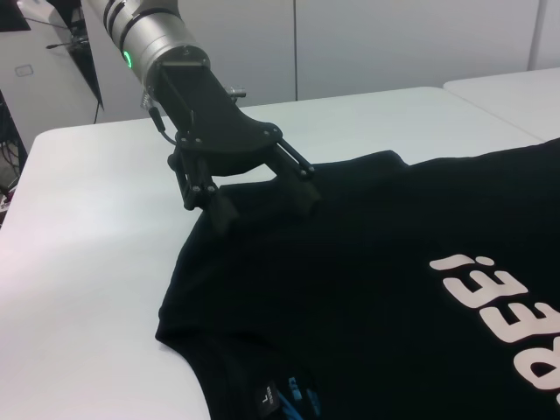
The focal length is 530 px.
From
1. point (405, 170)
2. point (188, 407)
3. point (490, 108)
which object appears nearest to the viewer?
point (188, 407)

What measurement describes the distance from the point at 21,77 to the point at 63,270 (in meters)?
1.46

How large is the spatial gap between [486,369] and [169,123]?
0.56 metres

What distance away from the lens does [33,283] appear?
0.43m

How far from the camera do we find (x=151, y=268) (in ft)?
1.45

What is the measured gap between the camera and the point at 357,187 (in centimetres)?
53.5

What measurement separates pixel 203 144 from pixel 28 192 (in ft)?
1.00

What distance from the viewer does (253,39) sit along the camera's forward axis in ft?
2.75

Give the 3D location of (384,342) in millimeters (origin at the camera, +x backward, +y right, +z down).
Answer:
(-346, 64, 85)

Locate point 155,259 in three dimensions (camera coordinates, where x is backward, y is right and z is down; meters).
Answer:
(-0.453, -0.111, 0.041)

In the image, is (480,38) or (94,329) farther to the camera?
(480,38)

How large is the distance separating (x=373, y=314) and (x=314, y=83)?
593mm

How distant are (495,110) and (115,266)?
555mm

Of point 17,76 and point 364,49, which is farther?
point 17,76

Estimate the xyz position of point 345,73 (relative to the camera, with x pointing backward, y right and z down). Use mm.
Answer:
(-888, 100, -231)

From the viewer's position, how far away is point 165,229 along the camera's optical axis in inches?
19.47

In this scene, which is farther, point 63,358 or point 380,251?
point 380,251

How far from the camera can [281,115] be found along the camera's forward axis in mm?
765

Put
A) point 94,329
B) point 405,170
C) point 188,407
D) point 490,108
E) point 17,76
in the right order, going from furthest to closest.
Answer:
point 17,76
point 490,108
point 405,170
point 94,329
point 188,407

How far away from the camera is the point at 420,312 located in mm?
370

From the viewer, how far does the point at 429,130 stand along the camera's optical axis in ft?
2.25

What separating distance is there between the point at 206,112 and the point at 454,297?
0.22m

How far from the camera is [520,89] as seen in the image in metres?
0.82
